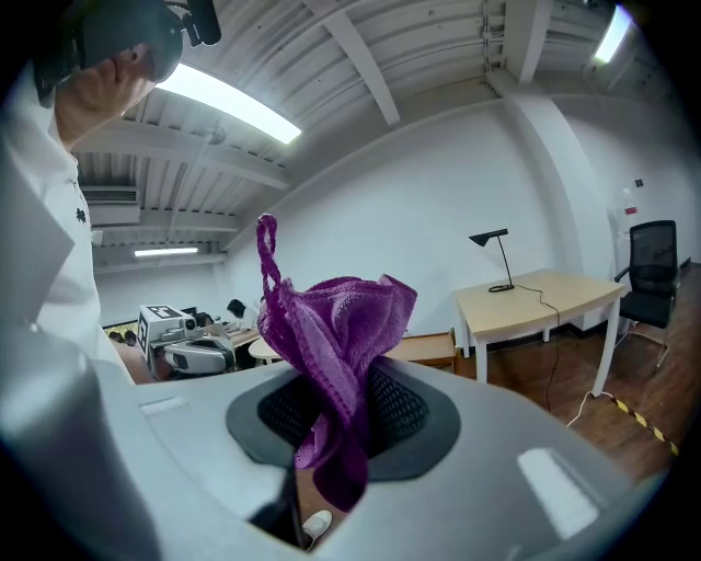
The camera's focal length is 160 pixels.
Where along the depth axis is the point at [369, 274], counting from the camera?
~6.0 feet
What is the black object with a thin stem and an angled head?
A desk lamp
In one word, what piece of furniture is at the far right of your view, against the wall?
Chair
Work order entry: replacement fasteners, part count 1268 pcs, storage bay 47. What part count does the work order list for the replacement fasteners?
1268 pcs
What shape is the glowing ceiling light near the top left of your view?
A long, narrow strip
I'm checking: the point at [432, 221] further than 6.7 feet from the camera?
nope
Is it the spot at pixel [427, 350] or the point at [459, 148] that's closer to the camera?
the spot at pixel [427, 350]
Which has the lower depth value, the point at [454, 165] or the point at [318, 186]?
the point at [454, 165]
